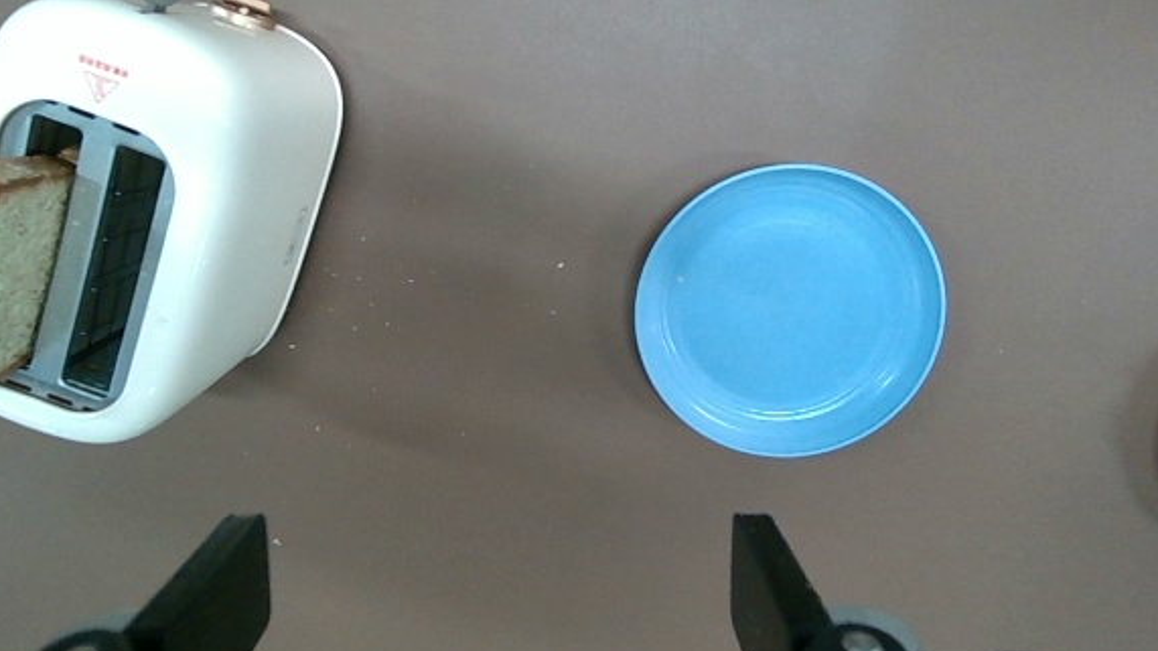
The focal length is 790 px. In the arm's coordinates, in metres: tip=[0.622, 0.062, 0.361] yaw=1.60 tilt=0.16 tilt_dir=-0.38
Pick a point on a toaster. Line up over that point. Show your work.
Toaster: pixel (195, 114)
Spot straight below the gripper: (571, 195)
Gap right in the picture ~ -0.167 m
Gap up in the picture ~ 0.072 m
Picture right, in the arm's axes = (cos(yaw), sin(yaw)) = (cos(1.60), sin(1.60)) = (-0.029, 1.000)
Picture up, in the arm's axes = (-sin(yaw), cos(yaw)) = (-1.000, -0.029)
Move = gap right * picture right + gap up * picture up = -0.167 * (-0.029, 1.000) + 0.072 * (-1.000, -0.029) = (-0.067, -0.169) m
New position = tip + move = (0.622, 0.062) + (-0.067, -0.169) = (0.555, -0.107) m
Length of the move = sqrt((-0.067)**2 + (-0.169)**2) = 0.182 m
Lined up before moving (within 0.02 m)? 0.182 >= 0.02, so no
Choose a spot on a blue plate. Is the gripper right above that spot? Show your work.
Blue plate: pixel (791, 295)
Spot straight below the gripper: (571, 195)
Gap right in the picture ~ 0.147 m
Gap up in the picture ~ -0.068 m
Picture right, in the arm's axes = (cos(yaw), sin(yaw)) = (cos(1.60), sin(1.60)) = (-0.029, 1.000)
Picture up, in the arm's axes = (-sin(yaw), cos(yaw)) = (-1.000, -0.029)
Move = gap right * picture right + gap up * picture up = 0.147 * (-0.029, 1.000) + (-0.068) * (-1.000, -0.029) = (0.064, 0.149) m
New position = tip + move = (0.622, 0.062) + (0.064, 0.149) = (0.686, 0.211) m
Length of the move = sqrt(0.064**2 + 0.149**2) = 0.162 m
Lined up (within 0.02 m)? 0.162 >= 0.02, so no
